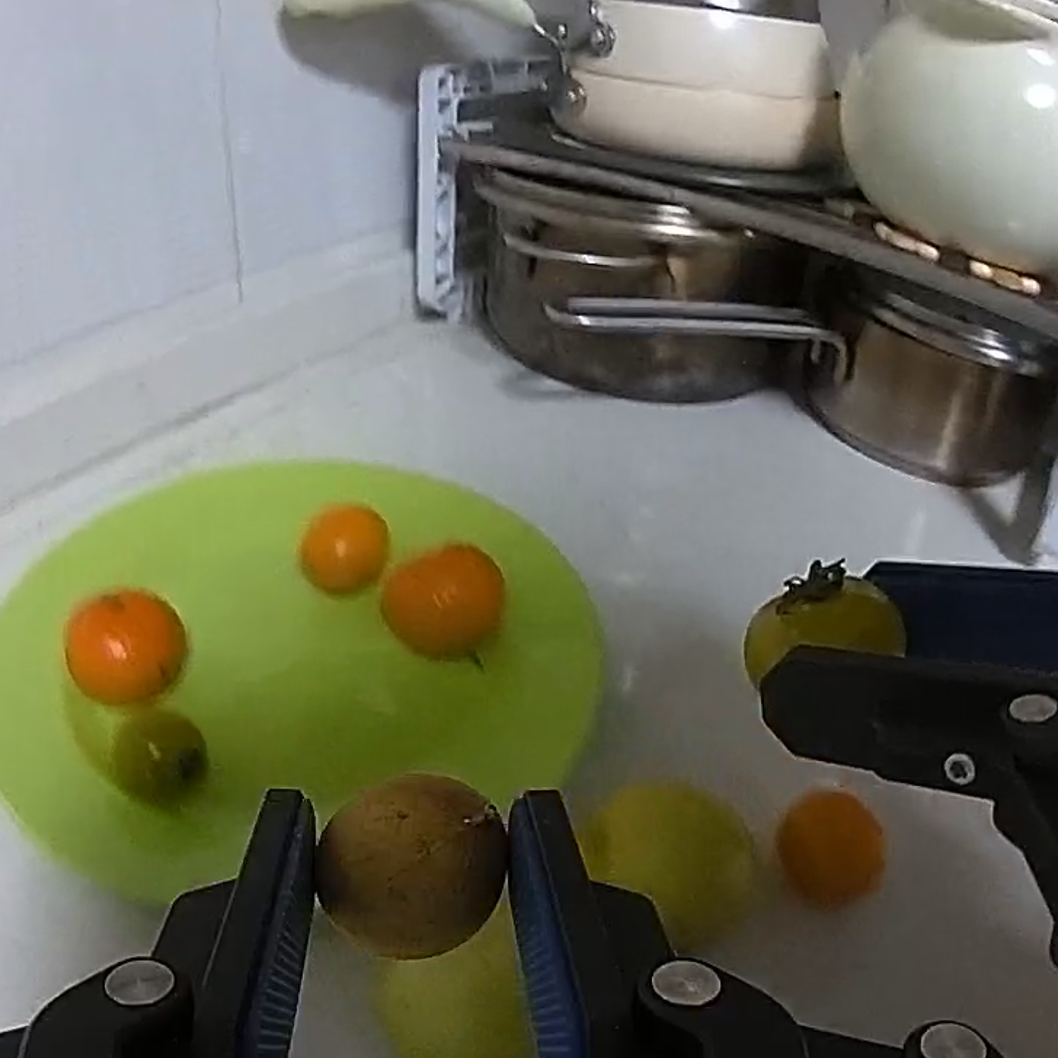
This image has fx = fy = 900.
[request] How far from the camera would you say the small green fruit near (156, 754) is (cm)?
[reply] approx. 25.5 cm
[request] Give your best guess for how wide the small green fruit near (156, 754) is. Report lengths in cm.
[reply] approx. 3.1 cm
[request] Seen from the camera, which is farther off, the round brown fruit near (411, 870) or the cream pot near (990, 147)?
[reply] the cream pot
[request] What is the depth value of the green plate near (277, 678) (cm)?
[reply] approx. 31.1 cm
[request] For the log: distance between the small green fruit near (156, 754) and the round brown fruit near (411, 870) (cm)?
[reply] approx. 16.4 cm
